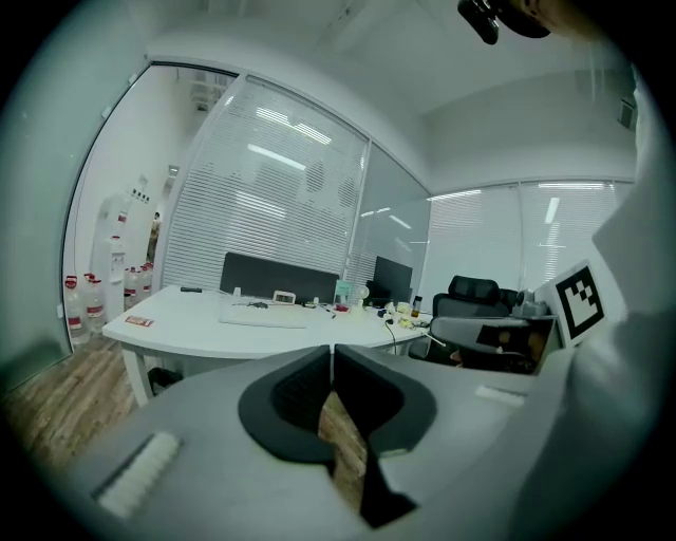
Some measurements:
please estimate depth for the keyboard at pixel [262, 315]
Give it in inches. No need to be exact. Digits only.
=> 25
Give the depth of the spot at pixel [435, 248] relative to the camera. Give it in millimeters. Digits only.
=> 1970
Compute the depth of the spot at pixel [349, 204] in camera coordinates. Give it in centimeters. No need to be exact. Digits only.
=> 130
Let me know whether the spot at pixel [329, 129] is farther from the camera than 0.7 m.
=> yes
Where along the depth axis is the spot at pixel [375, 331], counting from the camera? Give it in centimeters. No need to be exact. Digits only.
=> 84
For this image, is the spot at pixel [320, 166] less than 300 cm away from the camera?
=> yes
